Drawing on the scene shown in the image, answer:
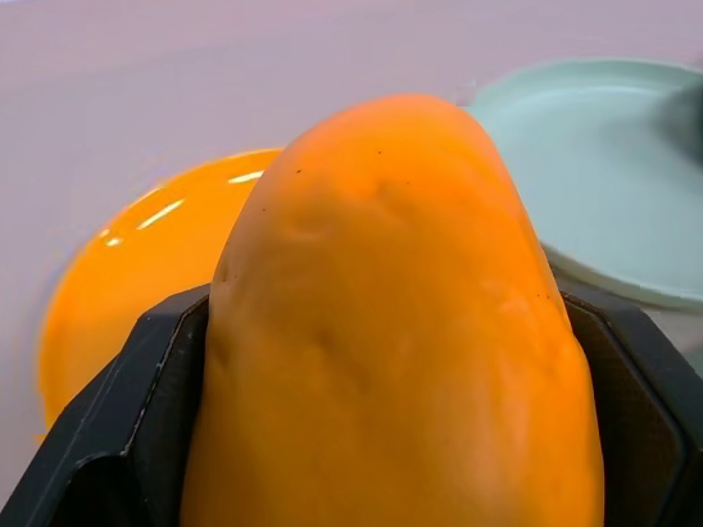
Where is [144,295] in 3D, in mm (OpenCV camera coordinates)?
(-91, 14, 220)

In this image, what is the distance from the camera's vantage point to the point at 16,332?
8.22 inches

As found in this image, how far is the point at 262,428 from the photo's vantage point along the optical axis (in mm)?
63

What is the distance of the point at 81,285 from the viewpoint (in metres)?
0.218

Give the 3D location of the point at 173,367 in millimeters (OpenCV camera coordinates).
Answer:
(-24, 14, 68)

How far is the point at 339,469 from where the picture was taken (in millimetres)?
60

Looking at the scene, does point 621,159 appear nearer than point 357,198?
No

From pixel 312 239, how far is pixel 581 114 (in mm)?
289

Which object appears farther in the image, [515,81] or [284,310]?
[515,81]

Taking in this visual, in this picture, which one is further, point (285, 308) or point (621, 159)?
point (621, 159)

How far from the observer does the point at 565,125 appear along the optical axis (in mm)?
299

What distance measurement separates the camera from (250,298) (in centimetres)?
7.1

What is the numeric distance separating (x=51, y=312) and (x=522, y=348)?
0.200 meters

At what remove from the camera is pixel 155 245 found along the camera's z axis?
239 mm

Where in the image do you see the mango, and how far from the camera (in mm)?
(390, 341), 62 mm

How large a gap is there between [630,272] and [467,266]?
0.187 meters

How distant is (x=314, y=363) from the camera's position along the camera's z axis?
0.064m

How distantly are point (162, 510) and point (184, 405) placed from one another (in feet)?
0.043
